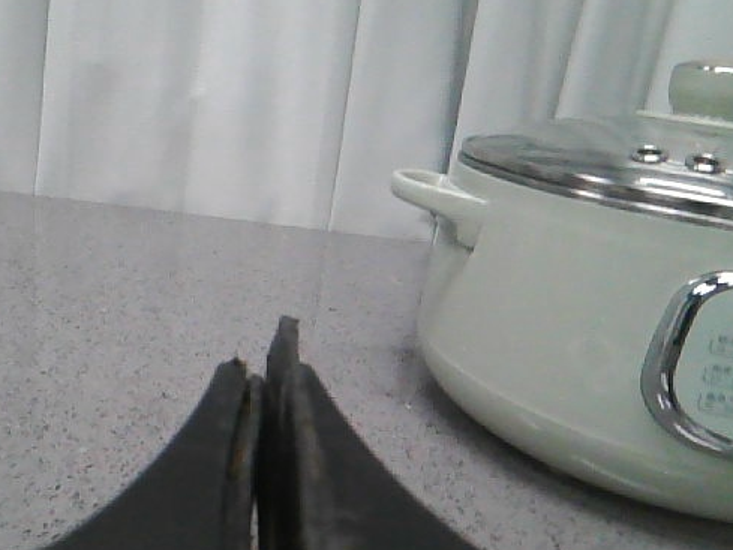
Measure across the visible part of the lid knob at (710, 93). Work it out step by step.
Actual size: about 2.6 cm
Edge pixels: (708, 116), (714, 61)
Apparent size = sqrt((714 - 708)^2 + (116 - 61)^2) = 55 px
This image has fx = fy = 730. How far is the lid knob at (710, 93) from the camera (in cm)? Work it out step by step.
Distance = focal length * actual size / apparent size = 730 * 2.6 / 55 = 34.5 cm
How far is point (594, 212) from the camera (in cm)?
30.6
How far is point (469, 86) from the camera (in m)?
0.74
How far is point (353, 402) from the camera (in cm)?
39.8
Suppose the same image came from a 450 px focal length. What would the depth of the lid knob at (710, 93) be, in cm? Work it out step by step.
Distance = focal length * actual size / apparent size = 450 * 2.6 / 55 = 21.3 cm
